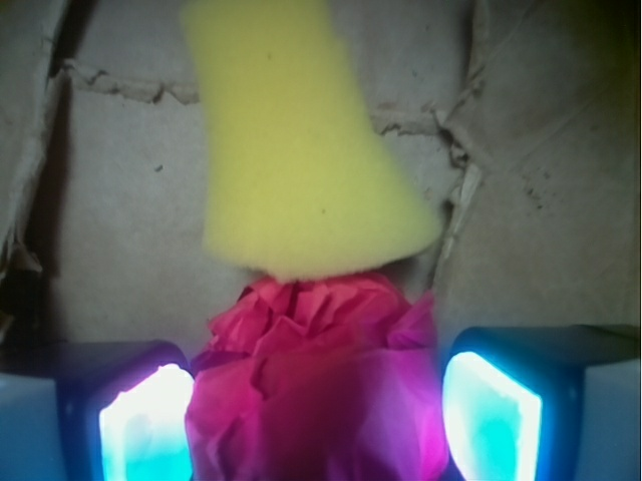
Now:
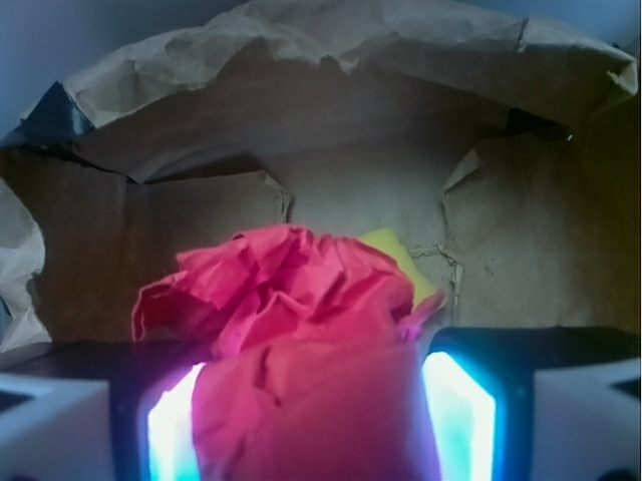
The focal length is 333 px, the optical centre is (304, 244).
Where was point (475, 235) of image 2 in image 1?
[526, 108]
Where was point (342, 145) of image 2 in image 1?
out of view
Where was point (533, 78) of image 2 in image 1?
out of view
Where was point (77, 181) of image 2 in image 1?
out of view
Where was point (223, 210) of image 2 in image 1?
out of view
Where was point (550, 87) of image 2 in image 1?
out of view
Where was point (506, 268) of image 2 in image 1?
[570, 199]
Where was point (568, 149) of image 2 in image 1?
out of view
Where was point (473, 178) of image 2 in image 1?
out of view
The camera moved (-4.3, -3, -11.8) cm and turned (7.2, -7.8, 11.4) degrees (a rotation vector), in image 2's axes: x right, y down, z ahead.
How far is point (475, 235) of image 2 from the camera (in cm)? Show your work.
Same point in image 1: (526, 108)
Lens distortion: too large to triangulate
Depth by eye ~ 19.2 cm
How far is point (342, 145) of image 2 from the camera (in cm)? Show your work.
Same point in image 1: out of view, so can't triangulate
Depth by eye ~ 20.5 cm
